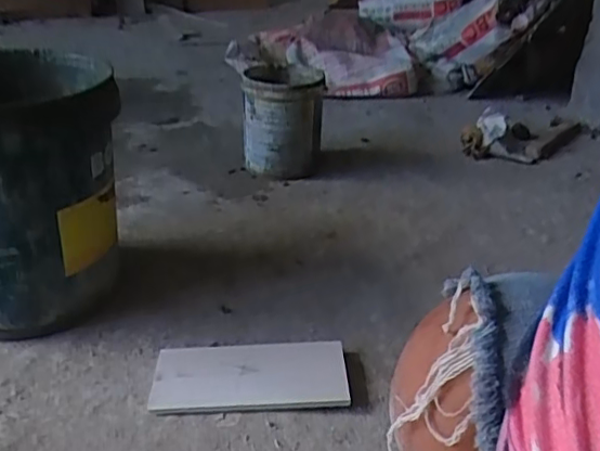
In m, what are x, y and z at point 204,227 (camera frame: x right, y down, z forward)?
(-0.166, 0.003, 1.100)

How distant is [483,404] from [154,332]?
0.666 m

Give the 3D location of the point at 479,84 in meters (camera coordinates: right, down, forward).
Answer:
(0.478, -0.377, 1.698)

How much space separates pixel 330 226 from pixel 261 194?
0.152 metres

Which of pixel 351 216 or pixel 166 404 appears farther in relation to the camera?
pixel 351 216

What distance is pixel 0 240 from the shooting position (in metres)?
0.752

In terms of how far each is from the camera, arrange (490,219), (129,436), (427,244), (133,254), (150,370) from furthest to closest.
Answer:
(490,219)
(427,244)
(133,254)
(150,370)
(129,436)

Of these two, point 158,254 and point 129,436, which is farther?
point 158,254

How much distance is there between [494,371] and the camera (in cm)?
26.2

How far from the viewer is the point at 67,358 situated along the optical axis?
0.810 metres

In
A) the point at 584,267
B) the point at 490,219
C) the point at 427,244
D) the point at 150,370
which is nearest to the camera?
the point at 584,267

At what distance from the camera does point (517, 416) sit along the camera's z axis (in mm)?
233

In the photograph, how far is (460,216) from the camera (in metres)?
1.177

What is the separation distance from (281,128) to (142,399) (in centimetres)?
62.7

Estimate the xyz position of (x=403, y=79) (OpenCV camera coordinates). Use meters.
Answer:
(0.284, -0.401, 1.750)

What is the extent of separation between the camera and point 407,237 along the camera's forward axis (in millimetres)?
1089

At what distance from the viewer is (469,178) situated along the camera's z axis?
1.329 m

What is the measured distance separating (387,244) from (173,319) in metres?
0.388

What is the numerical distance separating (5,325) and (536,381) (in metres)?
0.750

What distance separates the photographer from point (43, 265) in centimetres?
79.3

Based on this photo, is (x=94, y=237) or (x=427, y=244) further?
(x=427, y=244)

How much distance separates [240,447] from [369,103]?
113.5 centimetres

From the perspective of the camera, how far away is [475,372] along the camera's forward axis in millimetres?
263
